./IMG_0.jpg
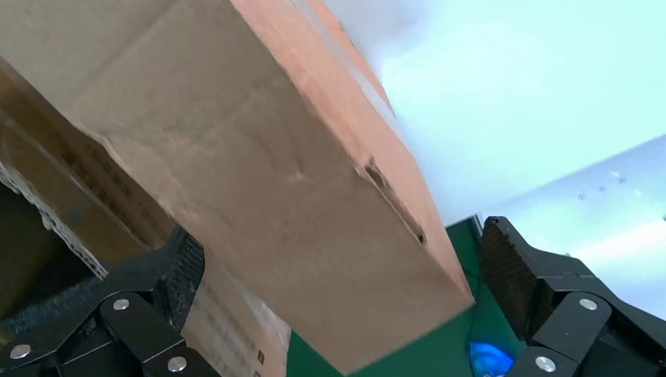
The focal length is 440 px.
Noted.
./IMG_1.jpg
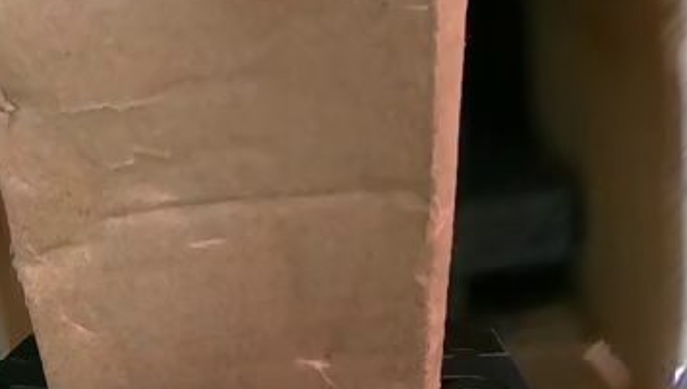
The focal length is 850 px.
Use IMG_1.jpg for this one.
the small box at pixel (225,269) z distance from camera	11cm
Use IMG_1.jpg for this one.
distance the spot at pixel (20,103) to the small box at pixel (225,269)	3cm
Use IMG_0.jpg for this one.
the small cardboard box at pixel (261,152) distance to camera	10cm
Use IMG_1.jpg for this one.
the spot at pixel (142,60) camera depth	10cm
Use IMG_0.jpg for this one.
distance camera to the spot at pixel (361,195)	11cm
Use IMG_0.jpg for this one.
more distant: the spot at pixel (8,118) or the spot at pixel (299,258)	The spot at pixel (8,118)
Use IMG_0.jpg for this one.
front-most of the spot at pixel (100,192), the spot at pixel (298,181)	The spot at pixel (298,181)
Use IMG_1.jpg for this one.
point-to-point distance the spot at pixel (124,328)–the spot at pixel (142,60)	4cm
